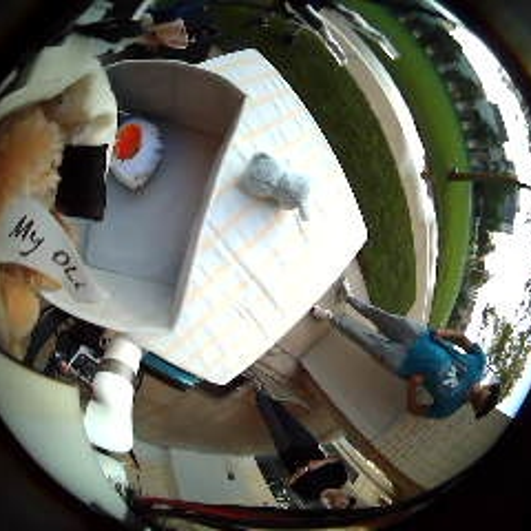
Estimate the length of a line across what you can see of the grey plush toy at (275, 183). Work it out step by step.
Physical size ≈ 13.2 cm
Endpoints: (246, 168), (307, 199)
Apparent size = sqrt((307 - 246)^2 + (199 - 168)^2) = 68 px
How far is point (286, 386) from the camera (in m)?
1.62
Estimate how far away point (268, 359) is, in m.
1.42
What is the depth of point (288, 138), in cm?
36.2
